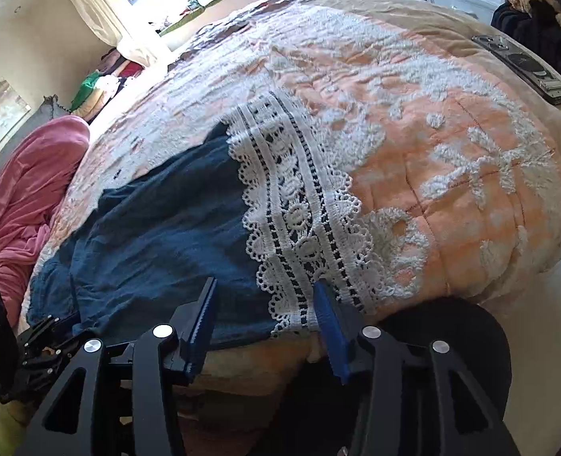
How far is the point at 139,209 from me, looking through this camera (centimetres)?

Approximately 20.6 centimetres

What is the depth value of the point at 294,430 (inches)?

Approximately 4.3 inches

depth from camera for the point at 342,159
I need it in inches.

Approximately 6.0 inches

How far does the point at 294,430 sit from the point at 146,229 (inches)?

Approximately 8.0 inches

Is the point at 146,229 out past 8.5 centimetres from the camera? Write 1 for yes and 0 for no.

1

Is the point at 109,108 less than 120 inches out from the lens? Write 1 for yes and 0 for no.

1

